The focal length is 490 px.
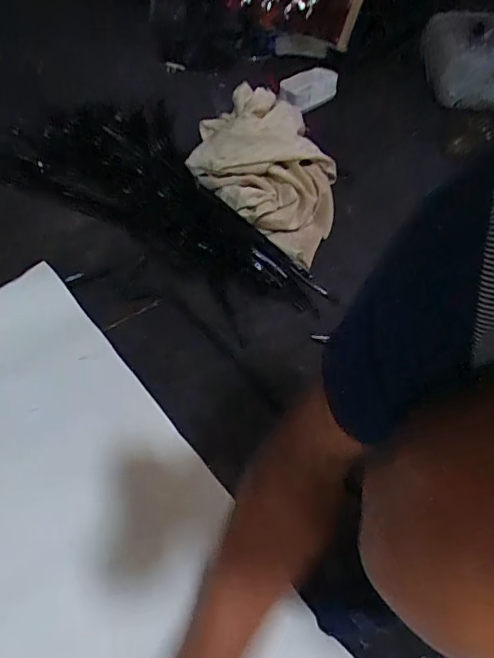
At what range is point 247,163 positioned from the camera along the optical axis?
766 mm

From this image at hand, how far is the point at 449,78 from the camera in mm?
1010

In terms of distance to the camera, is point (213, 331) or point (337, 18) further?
point (337, 18)

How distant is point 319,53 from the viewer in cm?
107.4

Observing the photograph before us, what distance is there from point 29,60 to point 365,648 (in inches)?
27.92

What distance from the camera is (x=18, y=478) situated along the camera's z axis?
53.1cm

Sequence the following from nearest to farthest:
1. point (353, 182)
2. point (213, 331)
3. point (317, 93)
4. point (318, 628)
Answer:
point (318, 628) → point (213, 331) → point (353, 182) → point (317, 93)

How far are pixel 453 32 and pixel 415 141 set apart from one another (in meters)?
0.273

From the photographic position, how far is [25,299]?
2.012 feet

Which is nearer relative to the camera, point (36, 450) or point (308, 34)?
point (36, 450)

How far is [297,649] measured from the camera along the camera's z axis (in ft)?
1.510

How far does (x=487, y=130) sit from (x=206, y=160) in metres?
0.578

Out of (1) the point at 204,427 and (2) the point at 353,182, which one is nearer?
(1) the point at 204,427

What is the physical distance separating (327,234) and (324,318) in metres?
0.170

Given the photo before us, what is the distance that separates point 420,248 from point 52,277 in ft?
2.048

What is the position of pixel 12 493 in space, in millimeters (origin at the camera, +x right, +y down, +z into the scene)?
(-249, 174, 521)

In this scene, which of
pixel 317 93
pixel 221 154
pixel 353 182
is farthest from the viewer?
pixel 317 93

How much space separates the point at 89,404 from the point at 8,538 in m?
0.160

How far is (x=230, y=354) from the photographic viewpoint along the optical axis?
0.641 metres

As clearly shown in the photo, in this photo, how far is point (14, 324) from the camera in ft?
1.983

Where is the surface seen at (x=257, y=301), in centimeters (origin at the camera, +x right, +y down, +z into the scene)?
(1.5, -3.9, 68.5)

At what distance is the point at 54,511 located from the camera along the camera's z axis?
52.5cm

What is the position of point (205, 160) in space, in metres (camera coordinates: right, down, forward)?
(-0.066, -0.267, 0.776)
